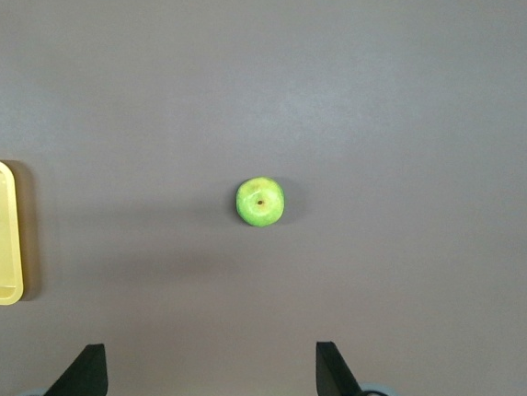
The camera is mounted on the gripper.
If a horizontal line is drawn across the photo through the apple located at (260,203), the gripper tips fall below it.
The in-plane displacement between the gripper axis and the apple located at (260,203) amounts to 2 in to the right and 2 in up.
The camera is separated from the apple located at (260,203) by 22 in.
